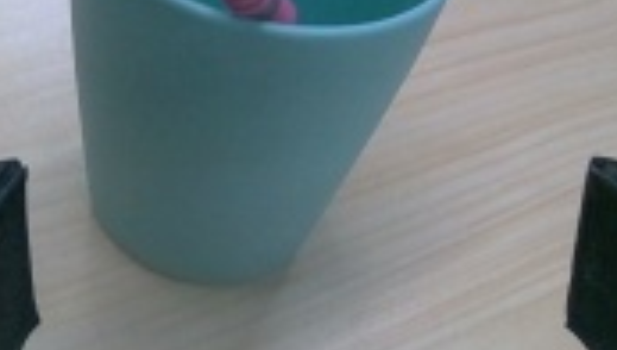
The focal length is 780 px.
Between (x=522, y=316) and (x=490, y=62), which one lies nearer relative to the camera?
(x=522, y=316)

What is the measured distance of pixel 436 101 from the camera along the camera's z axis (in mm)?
297

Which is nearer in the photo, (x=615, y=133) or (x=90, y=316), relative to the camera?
(x=90, y=316)

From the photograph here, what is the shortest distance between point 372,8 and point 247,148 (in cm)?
6.3

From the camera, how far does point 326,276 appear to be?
233 millimetres

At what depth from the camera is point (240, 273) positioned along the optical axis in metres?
0.217

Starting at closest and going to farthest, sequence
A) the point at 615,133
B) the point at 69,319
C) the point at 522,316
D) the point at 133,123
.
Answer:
the point at 133,123, the point at 69,319, the point at 522,316, the point at 615,133

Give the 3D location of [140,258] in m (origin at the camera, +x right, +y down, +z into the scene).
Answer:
(-0.047, 0.024, 0.215)

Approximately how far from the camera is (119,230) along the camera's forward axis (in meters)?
0.211

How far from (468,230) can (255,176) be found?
0.345 feet

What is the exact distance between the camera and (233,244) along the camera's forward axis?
202 mm

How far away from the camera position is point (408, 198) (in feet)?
0.859

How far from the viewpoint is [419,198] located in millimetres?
263

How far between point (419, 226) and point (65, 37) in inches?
5.50

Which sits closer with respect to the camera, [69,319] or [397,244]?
[69,319]

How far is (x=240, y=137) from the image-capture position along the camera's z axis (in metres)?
0.165

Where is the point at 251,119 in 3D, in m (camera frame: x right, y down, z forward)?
(-0.012, -0.011, 0.160)

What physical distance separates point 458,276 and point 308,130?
100mm

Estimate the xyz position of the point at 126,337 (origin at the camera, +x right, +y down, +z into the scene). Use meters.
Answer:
(-0.049, 0.043, 0.203)

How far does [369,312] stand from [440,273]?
3.0cm

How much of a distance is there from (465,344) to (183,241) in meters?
0.089

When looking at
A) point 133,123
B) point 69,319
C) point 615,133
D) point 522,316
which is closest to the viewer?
point 133,123

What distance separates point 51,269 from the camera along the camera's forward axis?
0.209m
